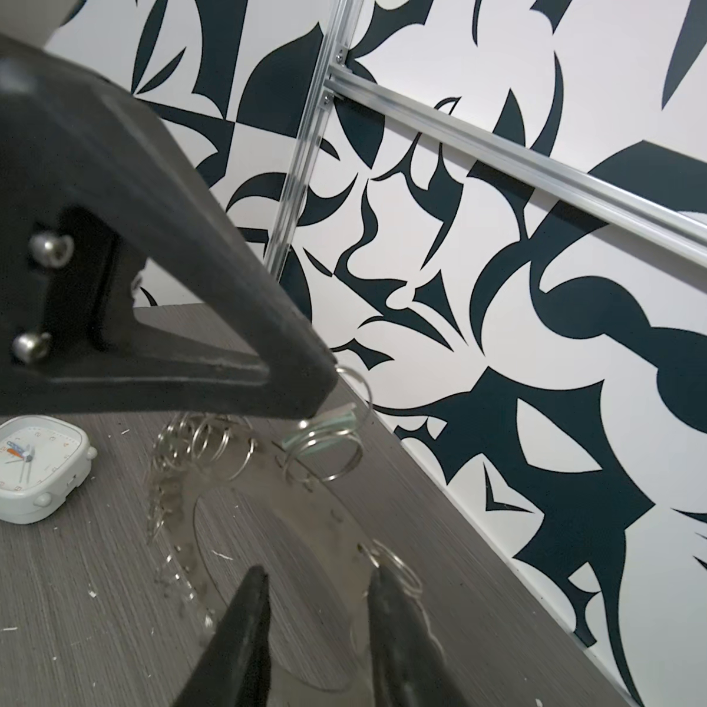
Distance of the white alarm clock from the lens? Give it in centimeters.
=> 36.8 centimeters.
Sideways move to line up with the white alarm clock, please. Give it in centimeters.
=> 27.8 centimeters to the left.
